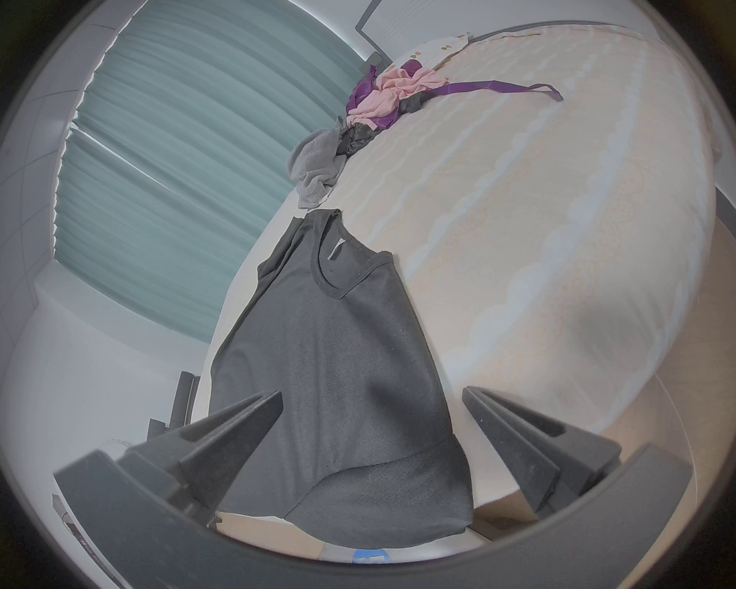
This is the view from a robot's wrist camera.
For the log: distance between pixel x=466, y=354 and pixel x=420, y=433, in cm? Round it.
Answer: That's roughly 5 cm.
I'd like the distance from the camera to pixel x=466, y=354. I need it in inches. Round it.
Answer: I'd estimate 4 in.
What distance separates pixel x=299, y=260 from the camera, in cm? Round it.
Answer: Approximately 32 cm.
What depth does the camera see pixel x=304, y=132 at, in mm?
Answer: Maybe 1196 mm.
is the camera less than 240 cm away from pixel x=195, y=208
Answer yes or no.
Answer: Yes
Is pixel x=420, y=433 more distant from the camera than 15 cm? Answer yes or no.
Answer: No
